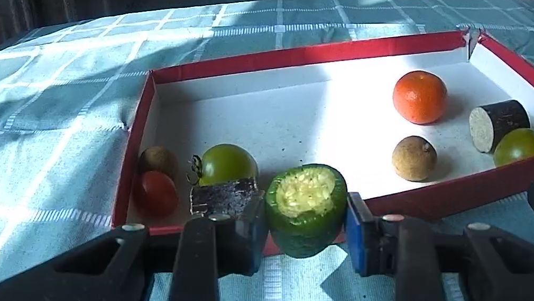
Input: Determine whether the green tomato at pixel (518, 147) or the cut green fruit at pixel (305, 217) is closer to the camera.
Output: cut green fruit
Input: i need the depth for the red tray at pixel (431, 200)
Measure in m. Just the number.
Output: 0.200
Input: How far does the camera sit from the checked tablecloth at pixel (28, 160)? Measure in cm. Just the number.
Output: 26.5
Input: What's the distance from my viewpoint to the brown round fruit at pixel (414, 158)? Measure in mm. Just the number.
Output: 231
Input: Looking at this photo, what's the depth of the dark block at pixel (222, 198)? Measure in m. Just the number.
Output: 0.187
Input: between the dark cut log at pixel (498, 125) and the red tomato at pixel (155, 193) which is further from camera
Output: dark cut log
